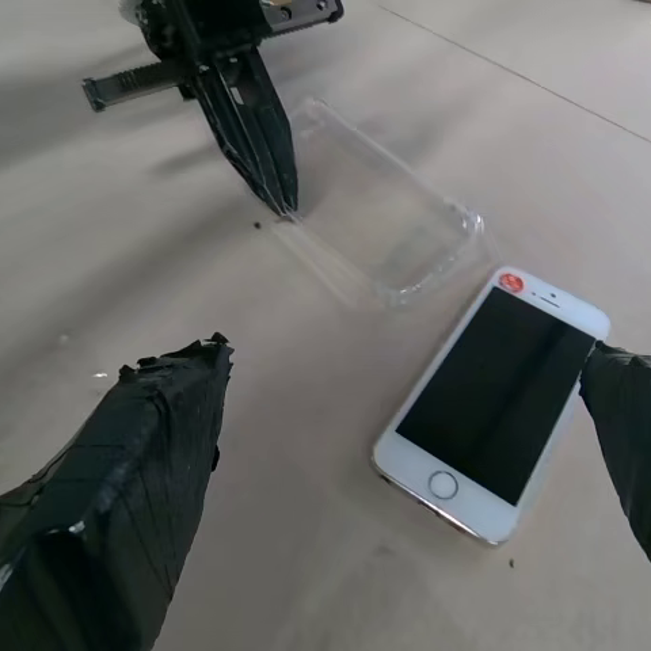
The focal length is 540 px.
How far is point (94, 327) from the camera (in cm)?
22.2
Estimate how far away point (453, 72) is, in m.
0.346
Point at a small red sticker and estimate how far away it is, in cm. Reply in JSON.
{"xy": [511, 281], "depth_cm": 24.4}
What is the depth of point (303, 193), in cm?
27.6
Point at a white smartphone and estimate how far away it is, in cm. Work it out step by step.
Location: (467, 444)
Edges: (430, 364), (557, 434)
Span in the image = √((557 − 430)² + (434 − 364)²) = 145 px
True span ≈ 5.5 cm
Distance = focal length × true span ÷ span in the image = 540 × 5.5 ÷ 145 = 20.5 cm
